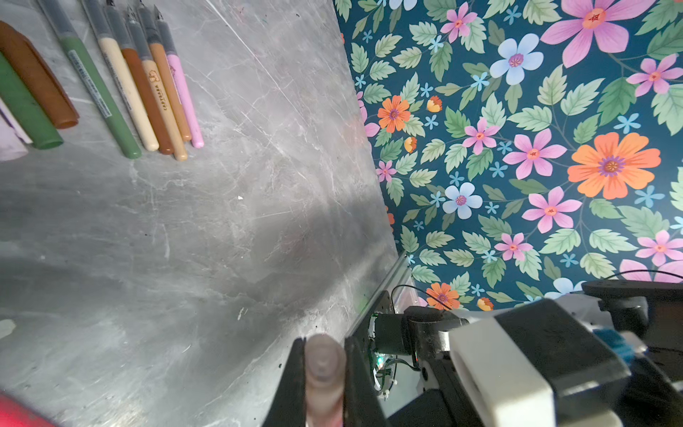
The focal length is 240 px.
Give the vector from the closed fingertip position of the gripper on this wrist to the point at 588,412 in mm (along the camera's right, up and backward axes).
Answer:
(88, -10, 15)

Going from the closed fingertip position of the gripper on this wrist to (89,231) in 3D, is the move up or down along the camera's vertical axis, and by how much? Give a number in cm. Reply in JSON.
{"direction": "up", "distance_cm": 4.1}

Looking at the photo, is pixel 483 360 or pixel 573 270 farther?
pixel 573 270

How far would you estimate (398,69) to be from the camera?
627 mm

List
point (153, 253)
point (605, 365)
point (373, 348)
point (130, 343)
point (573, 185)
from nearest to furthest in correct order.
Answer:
point (605, 365) → point (130, 343) → point (153, 253) → point (373, 348) → point (573, 185)

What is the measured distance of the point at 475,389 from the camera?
9.0cm

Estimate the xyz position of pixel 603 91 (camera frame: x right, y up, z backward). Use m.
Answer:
(0.524, 0.222, -0.452)

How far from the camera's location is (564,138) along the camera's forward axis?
49.3 centimetres

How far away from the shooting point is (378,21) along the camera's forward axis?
625mm

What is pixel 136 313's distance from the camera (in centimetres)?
17.3

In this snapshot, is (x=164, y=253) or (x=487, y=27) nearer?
(x=164, y=253)

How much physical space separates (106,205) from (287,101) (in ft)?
0.899

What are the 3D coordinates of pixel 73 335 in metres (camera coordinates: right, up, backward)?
(-0.156, -0.068, -0.146)

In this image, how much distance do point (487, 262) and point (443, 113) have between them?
37.4cm

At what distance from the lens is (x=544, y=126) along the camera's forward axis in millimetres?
506

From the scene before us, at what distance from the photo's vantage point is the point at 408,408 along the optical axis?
0.473ft

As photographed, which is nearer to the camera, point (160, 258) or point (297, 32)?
point (160, 258)

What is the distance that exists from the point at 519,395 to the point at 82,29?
0.327m

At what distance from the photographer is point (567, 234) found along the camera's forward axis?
1.704ft

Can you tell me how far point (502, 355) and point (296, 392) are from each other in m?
0.079

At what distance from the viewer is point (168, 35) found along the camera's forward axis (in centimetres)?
22.2

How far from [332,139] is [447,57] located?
1.197 ft

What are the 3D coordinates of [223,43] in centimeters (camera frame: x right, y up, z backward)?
(-12.6, 19.6, -28.8)

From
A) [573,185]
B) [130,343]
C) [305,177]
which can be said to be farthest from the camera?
[573,185]

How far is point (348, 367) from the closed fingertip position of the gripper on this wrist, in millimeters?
22

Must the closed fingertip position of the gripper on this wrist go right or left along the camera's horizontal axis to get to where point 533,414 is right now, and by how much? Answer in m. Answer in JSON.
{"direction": "right", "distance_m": 0.070}

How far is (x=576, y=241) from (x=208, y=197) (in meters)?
0.718
